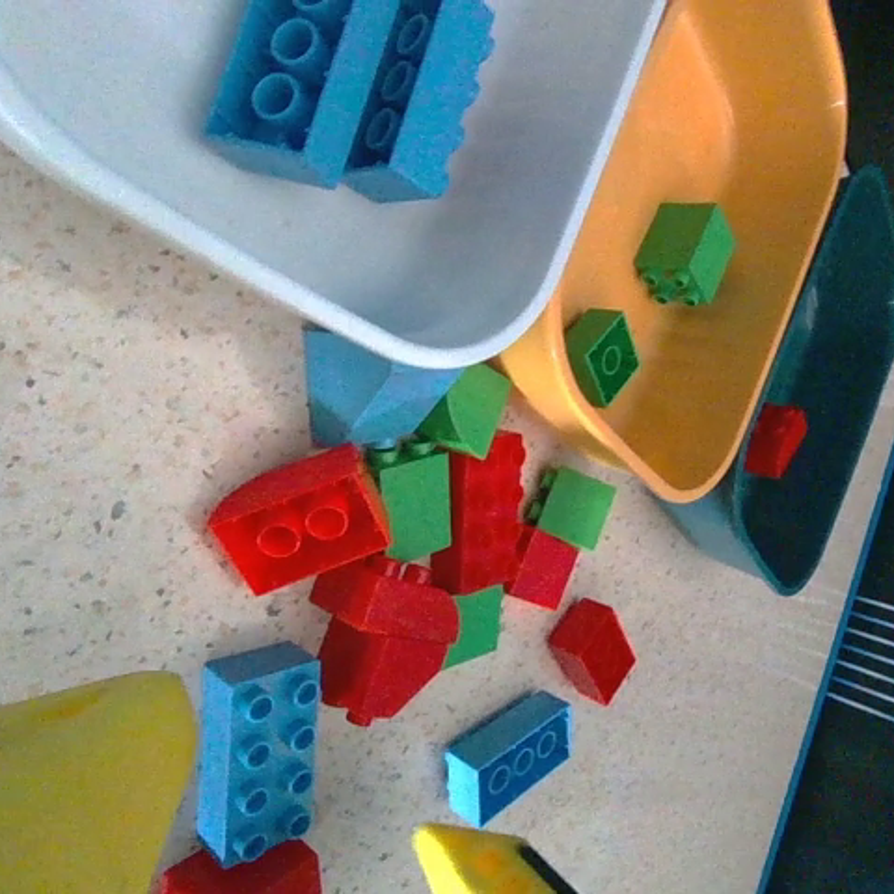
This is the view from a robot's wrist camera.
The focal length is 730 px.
| required lateral move for the orange-yellow container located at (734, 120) | right |
| jaw alignment to the white tray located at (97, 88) | left: 11.5 cm / up: 7.1 cm |
| pre-approach fingertip alignment for the light blue brick located at (259, 716) | left: 9.0 cm / down: 10.6 cm |
| the light blue brick located at (259, 716) forward offset from the gripper tips along the approach axis | 9.4 cm |
| the white tray approach depth from the fingertips | 13.3 cm |
